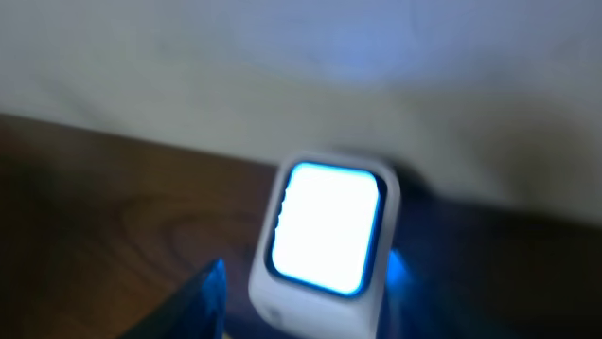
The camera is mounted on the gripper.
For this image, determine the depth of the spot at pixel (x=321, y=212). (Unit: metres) Roughly 0.198 m.
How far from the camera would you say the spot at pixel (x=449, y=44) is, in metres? Roughly 0.156 m.
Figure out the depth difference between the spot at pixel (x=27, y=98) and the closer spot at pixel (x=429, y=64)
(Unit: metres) Roughly 0.300 m.
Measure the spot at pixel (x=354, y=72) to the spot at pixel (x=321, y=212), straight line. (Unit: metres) Roughly 0.091 m.
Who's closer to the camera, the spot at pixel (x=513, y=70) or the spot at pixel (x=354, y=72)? The spot at pixel (x=513, y=70).
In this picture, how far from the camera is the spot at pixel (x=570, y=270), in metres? Roughly 0.214 m.
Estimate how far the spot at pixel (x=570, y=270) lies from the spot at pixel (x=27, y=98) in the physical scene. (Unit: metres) Roughly 0.689 m.
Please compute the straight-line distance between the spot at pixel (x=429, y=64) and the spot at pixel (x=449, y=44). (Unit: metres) Roughly 0.016 m.
